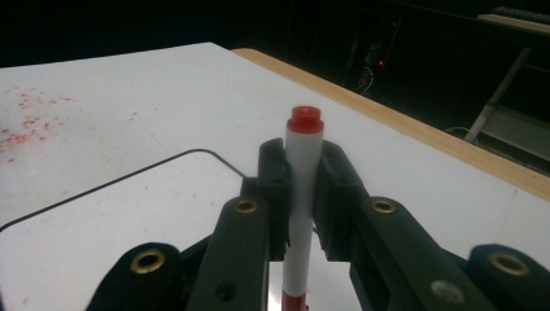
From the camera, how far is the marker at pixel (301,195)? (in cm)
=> About 9.2 cm.
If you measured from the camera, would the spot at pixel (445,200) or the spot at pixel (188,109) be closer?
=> The spot at pixel (445,200).
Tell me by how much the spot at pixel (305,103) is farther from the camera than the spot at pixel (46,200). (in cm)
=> About 17.7 cm.
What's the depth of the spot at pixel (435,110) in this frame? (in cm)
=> About 154.6 cm.
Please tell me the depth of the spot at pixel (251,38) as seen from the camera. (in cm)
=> About 130.6 cm.
